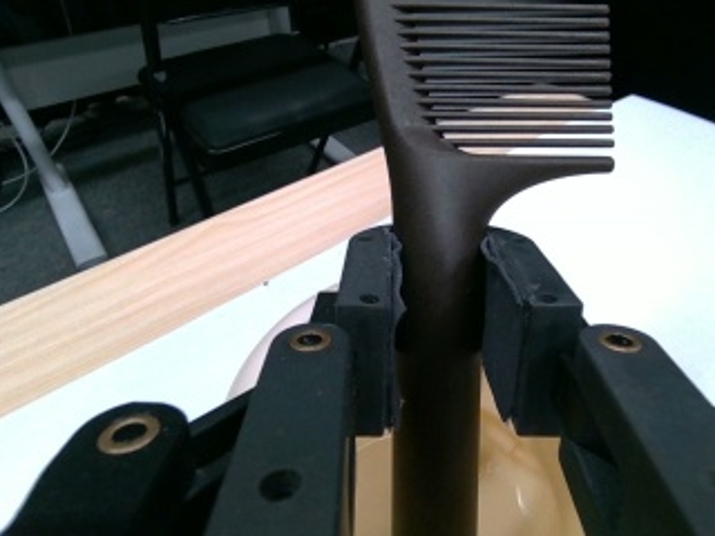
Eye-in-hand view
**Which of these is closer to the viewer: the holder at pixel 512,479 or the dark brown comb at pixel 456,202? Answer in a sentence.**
Looking at the holder at pixel 512,479 and the dark brown comb at pixel 456,202, what sits nearer the lens is the dark brown comb.

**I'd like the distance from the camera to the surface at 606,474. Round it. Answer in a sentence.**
Measured from the camera, the surface at 606,474 is 7 cm away.

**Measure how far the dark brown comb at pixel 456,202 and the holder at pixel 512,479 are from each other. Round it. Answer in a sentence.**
The holder at pixel 512,479 lies at a distance from the dark brown comb at pixel 456,202 of about 12 cm.

